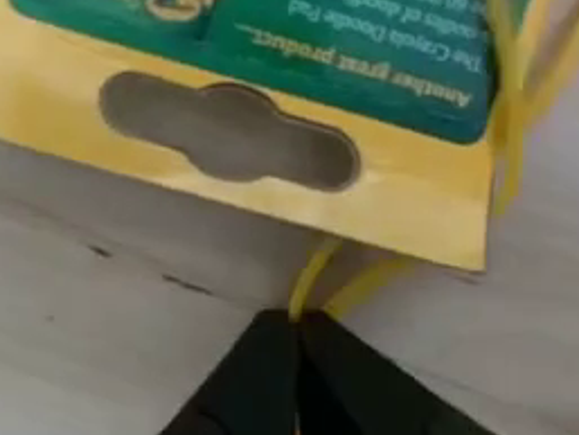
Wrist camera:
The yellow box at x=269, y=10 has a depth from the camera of 0.087 metres.
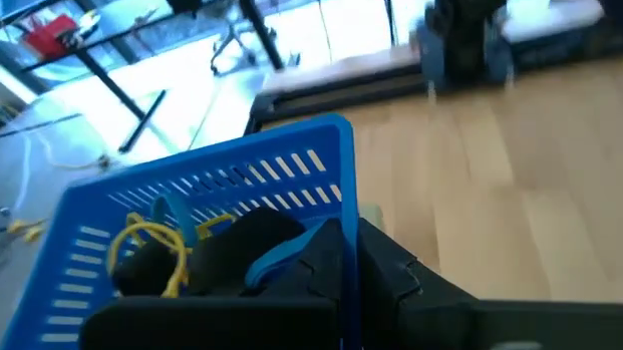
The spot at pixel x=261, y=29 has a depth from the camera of 2.082 metres.
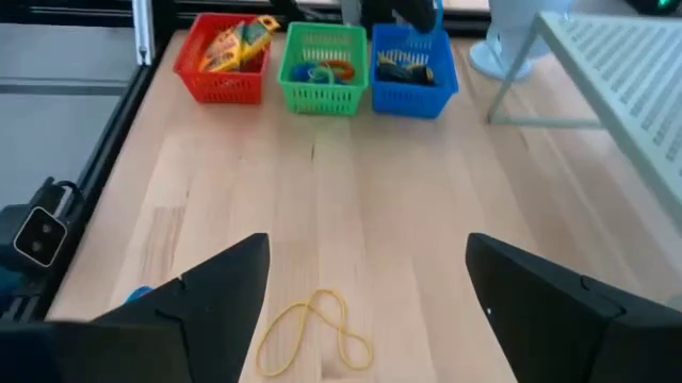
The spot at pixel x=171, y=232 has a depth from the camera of 0.352 metres.
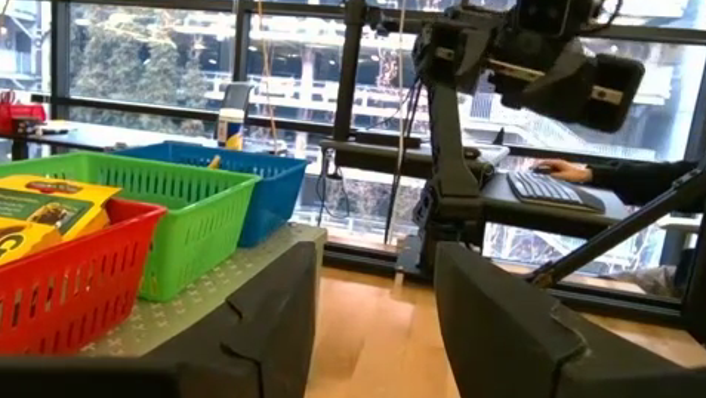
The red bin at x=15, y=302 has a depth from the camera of 0.158 metres.
